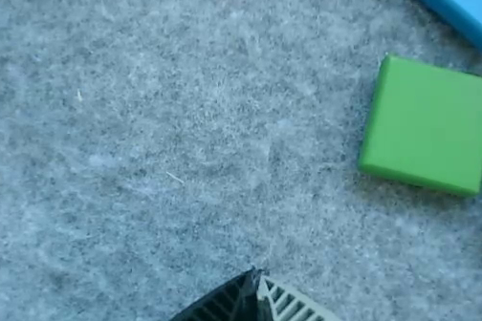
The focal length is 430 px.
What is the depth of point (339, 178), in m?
0.134
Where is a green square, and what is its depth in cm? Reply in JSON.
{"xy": [429, 124], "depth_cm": 12.6}
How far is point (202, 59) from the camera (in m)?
0.138
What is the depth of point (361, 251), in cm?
13.2
